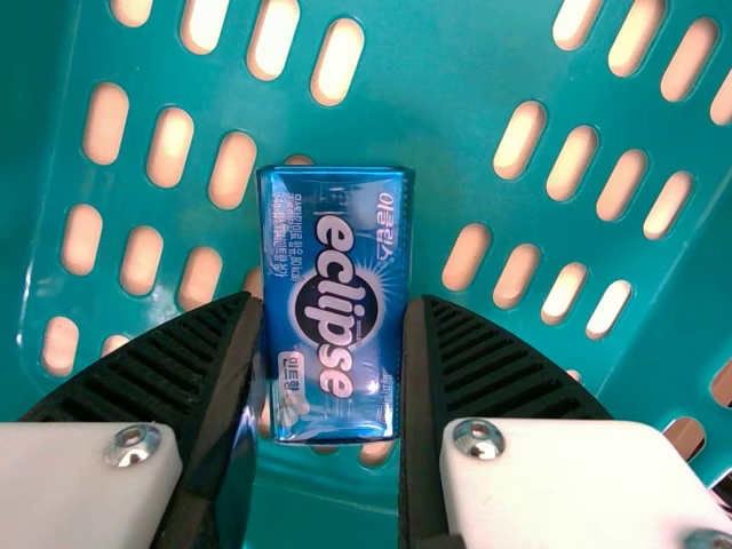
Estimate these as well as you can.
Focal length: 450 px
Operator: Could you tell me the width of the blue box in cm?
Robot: 3.6 cm
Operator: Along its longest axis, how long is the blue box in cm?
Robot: 7.5 cm
